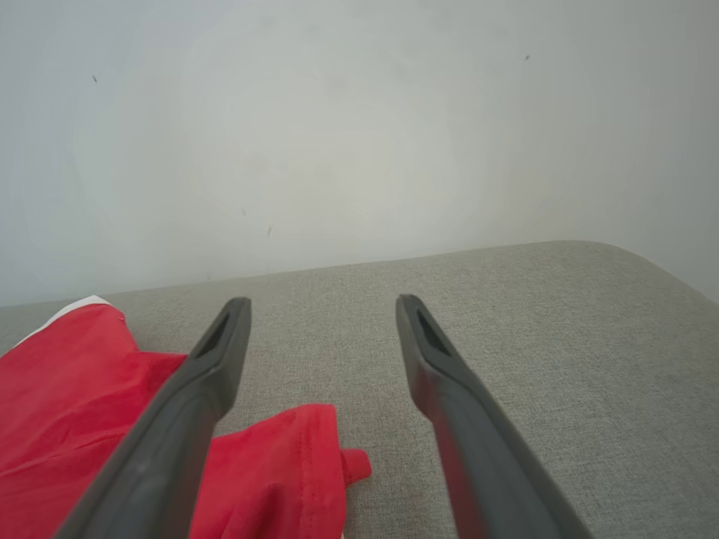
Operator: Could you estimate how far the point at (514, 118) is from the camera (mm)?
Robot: ~505 mm
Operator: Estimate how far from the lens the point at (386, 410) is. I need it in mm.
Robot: ~240 mm
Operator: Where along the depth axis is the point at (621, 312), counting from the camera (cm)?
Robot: ~32.2 cm
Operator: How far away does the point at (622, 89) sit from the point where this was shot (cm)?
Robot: ~49.4 cm
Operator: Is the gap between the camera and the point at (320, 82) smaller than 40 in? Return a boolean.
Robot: true
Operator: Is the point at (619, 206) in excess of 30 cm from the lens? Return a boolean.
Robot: true
